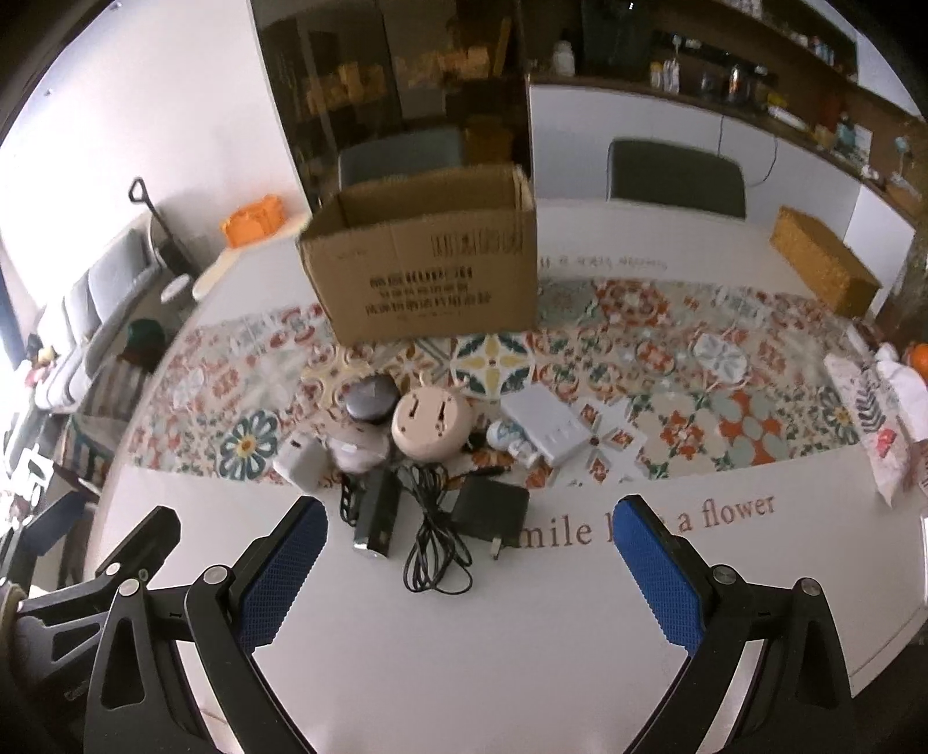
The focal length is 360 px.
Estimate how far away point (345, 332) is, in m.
0.389
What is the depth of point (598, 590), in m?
0.226
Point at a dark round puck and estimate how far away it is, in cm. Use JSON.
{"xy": [370, 396], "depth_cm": 32.6}
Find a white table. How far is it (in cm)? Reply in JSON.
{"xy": [493, 626], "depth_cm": 22.1}
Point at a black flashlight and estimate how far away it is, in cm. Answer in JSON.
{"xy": [376, 517], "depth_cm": 25.7}
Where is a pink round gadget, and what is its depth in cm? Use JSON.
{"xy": [431, 426], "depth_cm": 29.2}
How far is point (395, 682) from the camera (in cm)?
19.8
